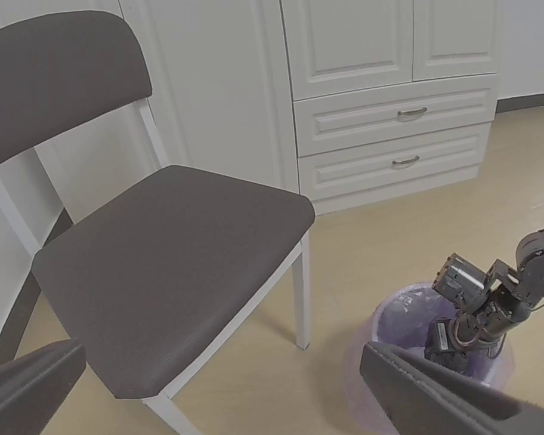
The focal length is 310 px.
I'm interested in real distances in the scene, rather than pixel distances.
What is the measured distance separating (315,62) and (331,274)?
613mm

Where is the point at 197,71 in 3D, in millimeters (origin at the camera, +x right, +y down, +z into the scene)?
(-189, -387, 750)

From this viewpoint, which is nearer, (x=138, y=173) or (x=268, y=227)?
(x=268, y=227)

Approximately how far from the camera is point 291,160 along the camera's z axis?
0.98 meters

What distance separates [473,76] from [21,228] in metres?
1.33

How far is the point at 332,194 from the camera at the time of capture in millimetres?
1100

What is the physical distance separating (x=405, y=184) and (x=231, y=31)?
0.82 meters

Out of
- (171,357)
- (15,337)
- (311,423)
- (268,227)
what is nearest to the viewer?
(171,357)

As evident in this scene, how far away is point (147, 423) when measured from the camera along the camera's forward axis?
0.61 meters

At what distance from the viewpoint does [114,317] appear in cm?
34.1

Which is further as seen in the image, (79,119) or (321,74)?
(321,74)

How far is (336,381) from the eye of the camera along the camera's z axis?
67.8 cm

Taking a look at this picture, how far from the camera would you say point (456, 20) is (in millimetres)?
801

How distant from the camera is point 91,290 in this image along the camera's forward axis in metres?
0.38

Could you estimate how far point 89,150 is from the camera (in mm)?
798

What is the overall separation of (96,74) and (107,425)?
0.79 meters

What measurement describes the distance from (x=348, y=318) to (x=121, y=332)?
0.63m

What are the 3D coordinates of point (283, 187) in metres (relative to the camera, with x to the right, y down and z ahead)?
(0.040, -0.101, 1.035)

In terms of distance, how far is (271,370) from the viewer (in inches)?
28.10

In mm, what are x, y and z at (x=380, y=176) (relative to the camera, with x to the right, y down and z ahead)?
(391, -143, 1095)

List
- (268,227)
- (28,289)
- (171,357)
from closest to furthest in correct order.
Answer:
(171,357), (268,227), (28,289)

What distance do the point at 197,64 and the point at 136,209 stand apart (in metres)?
0.45

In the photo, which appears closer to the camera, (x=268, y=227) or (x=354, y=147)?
(x=268, y=227)
